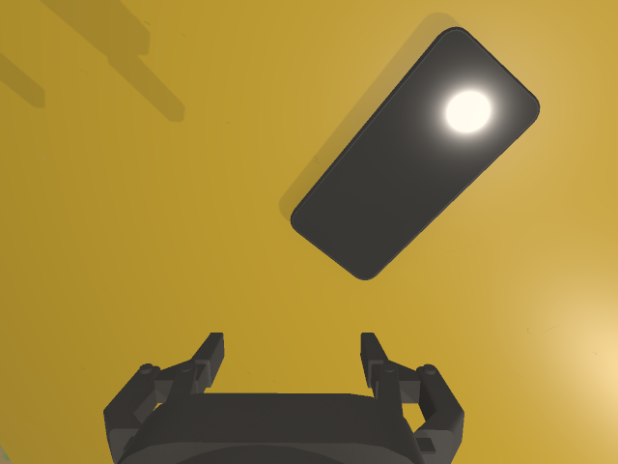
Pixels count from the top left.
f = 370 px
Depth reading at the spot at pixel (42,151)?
245 mm.
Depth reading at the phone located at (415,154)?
211 mm.
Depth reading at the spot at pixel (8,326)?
307 mm.
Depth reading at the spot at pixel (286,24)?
201 mm.
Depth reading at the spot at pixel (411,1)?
191 mm.
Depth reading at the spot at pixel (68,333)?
303 mm.
